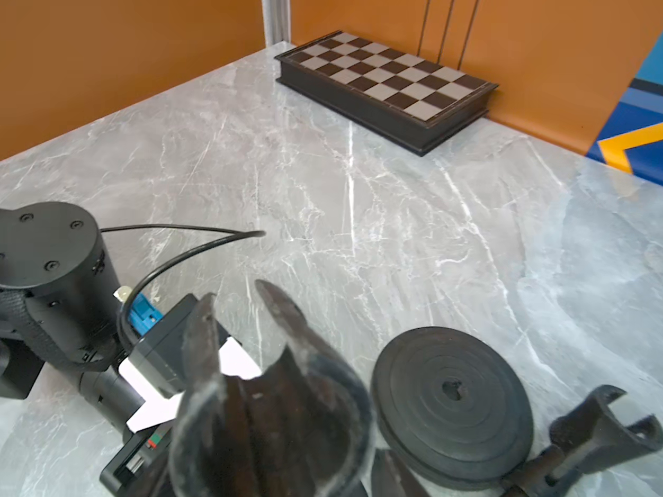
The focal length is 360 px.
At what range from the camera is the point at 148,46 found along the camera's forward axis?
610 millimetres

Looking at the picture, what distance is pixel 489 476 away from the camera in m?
0.241

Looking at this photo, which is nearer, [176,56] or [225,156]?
[225,156]

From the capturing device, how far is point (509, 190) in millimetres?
460

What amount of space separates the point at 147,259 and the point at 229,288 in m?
0.104

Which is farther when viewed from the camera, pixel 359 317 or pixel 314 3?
pixel 314 3

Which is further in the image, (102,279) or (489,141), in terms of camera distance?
(489,141)

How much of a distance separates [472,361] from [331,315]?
0.385 ft

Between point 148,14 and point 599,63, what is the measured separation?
0.658 m

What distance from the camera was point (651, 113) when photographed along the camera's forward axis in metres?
0.480

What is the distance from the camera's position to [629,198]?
456mm

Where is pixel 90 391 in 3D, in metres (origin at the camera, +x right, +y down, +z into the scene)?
(-0.148, 0.082, 0.195)

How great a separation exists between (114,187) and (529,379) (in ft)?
1.634

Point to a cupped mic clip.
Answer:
[269, 451]

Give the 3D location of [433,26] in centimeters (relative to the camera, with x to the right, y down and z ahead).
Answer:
(14.8, -31.4, 58.9)

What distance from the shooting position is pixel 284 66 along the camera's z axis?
61.5cm

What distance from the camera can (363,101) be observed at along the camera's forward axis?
1.741ft

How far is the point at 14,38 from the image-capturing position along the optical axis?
465 millimetres
